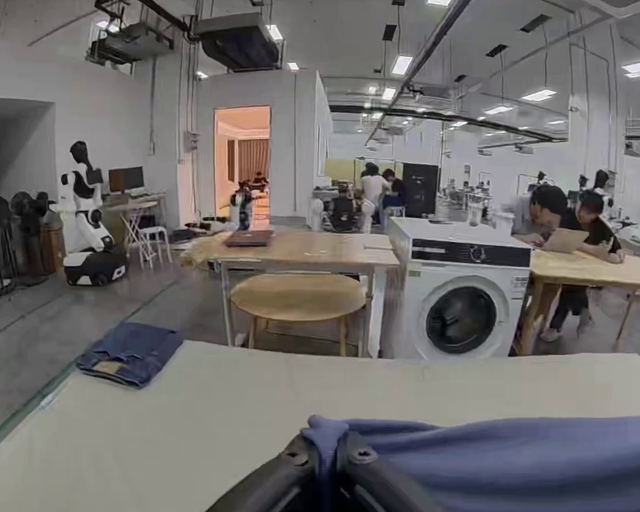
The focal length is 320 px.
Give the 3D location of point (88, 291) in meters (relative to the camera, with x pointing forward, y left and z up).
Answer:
(2.793, 2.404, -0.302)

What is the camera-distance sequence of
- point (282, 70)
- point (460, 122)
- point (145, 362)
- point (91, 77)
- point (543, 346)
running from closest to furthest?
point (145, 362)
point (543, 346)
point (91, 77)
point (282, 70)
point (460, 122)

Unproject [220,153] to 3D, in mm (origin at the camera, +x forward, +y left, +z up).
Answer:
(6115, 1980, 2086)

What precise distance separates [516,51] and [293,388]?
31.358 feet

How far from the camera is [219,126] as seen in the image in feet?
19.90

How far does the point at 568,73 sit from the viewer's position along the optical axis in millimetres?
4809

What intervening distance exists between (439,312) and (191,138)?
5791 mm

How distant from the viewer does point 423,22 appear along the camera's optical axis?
6123 millimetres

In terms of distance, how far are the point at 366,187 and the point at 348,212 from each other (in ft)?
10.19

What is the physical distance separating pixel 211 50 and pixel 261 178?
9.219 ft

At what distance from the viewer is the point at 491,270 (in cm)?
125.7

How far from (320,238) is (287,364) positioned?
3.113 ft

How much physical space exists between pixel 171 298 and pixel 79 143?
1986mm

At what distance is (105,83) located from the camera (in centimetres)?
405.7

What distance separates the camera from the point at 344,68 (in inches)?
288.79

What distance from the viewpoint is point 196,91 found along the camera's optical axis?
5512 mm

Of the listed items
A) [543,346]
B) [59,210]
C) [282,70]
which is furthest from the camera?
[282,70]

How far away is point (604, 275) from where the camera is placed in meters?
1.28

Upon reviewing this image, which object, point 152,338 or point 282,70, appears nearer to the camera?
point 152,338

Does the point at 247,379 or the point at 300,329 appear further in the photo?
the point at 300,329

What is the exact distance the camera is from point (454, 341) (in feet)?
4.60

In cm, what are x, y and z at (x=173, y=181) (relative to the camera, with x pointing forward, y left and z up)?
(537.5, 261.3, 138.3)

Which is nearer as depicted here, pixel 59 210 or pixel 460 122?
pixel 59 210
